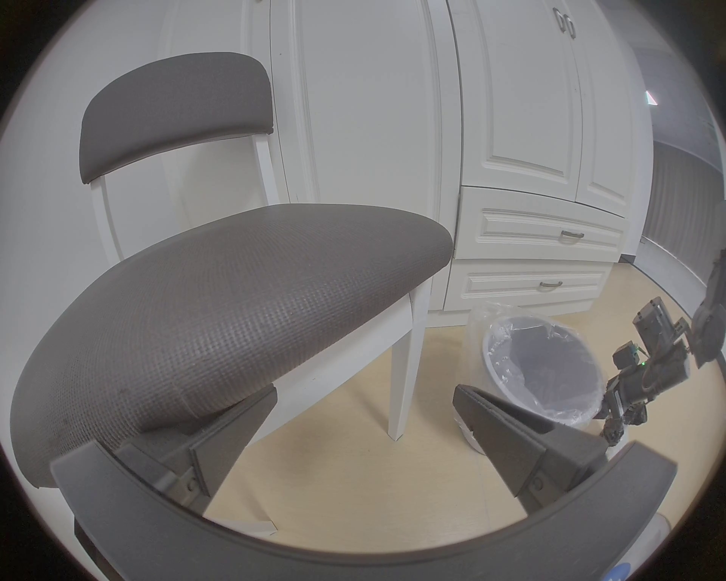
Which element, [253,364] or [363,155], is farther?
[363,155]

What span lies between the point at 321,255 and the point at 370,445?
0.439 meters

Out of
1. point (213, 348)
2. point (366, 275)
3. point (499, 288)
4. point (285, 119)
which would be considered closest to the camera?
point (213, 348)

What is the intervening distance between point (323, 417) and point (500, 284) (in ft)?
2.021

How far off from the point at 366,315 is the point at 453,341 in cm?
59.8

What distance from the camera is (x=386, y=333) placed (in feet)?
0.488

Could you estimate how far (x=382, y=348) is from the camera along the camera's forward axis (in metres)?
0.152

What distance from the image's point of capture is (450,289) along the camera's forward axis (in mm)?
543

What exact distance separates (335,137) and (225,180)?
29.1cm

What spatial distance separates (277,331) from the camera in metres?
0.059

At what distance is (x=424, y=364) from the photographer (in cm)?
52.7

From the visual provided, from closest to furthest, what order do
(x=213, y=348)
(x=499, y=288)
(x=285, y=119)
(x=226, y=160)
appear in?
(x=213, y=348)
(x=285, y=119)
(x=226, y=160)
(x=499, y=288)

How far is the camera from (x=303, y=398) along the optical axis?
108mm

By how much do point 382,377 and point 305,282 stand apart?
1.635 ft

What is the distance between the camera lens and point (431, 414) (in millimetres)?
403

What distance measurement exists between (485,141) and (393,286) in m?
0.484

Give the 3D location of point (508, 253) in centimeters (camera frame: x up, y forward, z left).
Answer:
(10.2, 45.6, -39.9)

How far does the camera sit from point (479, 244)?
45.0 cm

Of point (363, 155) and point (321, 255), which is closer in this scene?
point (321, 255)

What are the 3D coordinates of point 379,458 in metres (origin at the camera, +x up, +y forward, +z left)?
(-0.348, 0.330, -0.035)

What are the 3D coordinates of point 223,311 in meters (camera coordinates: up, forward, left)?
(-0.007, 0.058, 0.047)

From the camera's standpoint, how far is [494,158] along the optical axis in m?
0.343

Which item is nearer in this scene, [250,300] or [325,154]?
[250,300]
